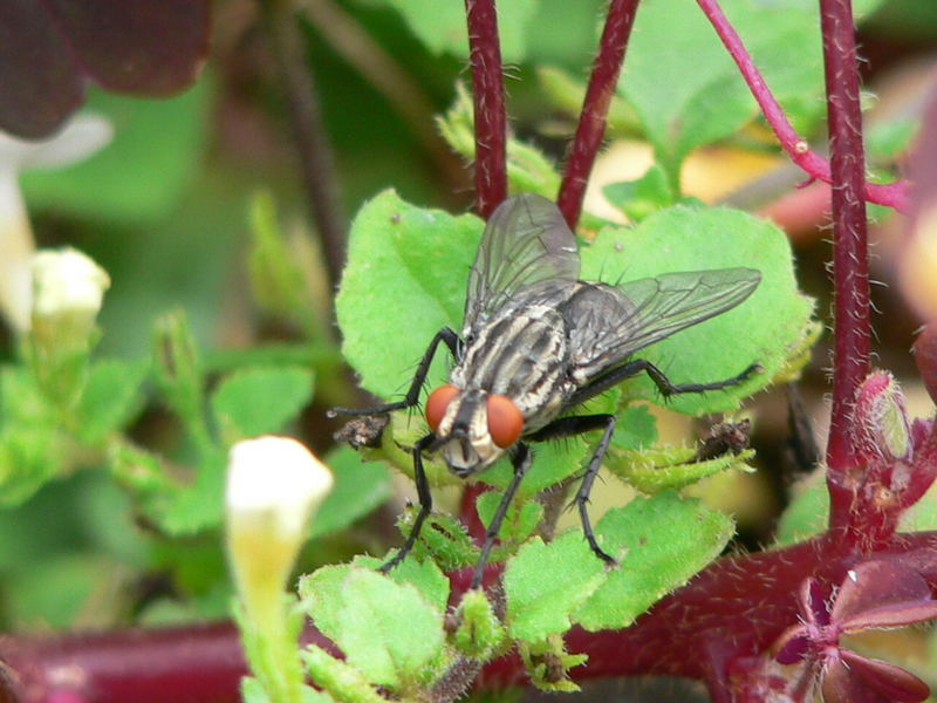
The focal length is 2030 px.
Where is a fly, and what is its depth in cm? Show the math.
Pixel: (546, 355)
Endpoints: (384, 566), (757, 271)
Apparent size = √((757 - 384)² + (566 - 271)²) = 476 px
True size ≈ 1.9 cm
Distance from the camera = focal length × true size / apparent size = 2030 × 1.9 / 476 = 8.1 cm
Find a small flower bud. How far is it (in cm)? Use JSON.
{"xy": [269, 513], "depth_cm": 6.3}
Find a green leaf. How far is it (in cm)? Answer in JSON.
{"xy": [725, 330], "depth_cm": 7.7}
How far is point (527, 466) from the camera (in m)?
0.075
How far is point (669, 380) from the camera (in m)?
0.079
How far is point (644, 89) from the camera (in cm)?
9.3
